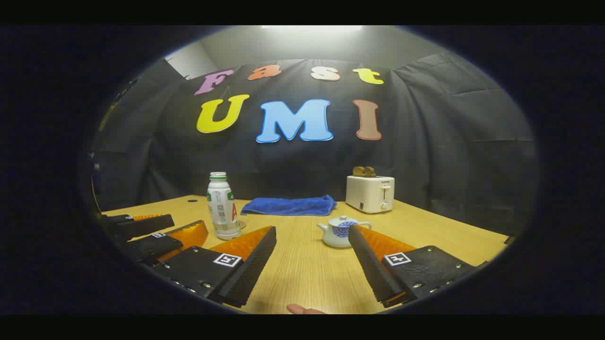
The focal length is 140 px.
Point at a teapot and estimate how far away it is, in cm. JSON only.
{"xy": [334, 232], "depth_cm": 28.1}
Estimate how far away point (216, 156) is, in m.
0.694
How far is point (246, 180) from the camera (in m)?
0.708
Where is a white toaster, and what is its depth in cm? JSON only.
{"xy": [370, 190], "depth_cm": 48.6}
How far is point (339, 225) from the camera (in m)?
0.281
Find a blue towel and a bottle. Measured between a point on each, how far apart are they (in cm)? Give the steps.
Blue towel: pixel (318, 206), depth ≈ 57.2 cm
Bottle: pixel (219, 196), depth ≈ 26.8 cm
Difference across the image ≈ 25.4 cm
Depth difference = 57.2 - 26.8 = 30.4 cm
Distance = sqrt(difference across the image^2 + depth difference^2) = sqrt(25.4^2 + 30.4^2) = 39.6 cm
